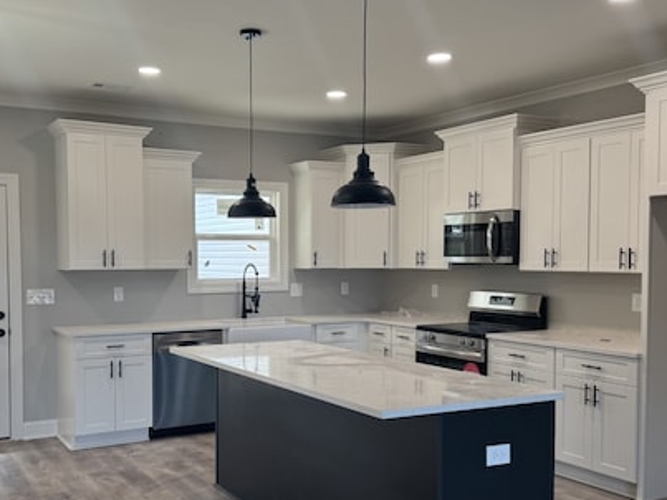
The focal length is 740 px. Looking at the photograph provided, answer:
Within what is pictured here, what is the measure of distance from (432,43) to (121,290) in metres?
3.35

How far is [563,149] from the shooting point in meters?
5.36

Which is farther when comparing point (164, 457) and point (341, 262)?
point (341, 262)

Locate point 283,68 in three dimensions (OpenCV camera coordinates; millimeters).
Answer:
(-350, -1252, 5148)

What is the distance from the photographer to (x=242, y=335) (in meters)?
6.06

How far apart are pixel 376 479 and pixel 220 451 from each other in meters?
1.68

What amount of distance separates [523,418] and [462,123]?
4081 millimetres

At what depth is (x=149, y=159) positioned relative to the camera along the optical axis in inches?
243

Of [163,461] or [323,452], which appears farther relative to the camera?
[163,461]

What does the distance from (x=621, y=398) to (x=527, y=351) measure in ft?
2.40

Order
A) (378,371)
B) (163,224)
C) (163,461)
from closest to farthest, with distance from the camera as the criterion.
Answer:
(378,371) < (163,461) < (163,224)

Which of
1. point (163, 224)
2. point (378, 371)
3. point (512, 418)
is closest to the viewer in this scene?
point (512, 418)

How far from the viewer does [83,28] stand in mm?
4138

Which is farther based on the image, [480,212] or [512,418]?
[480,212]

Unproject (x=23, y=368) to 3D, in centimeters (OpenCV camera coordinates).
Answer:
(-253, 97, 580)

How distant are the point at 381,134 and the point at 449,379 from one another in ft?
15.1

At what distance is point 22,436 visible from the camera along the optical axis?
578 cm

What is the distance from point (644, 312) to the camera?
4.53 metres

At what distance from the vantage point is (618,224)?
5.00 m

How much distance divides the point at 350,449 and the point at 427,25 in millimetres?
2403

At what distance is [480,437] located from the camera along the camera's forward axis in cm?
300

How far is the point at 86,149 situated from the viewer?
5739 mm

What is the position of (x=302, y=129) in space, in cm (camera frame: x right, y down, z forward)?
(-32, -118, 730)
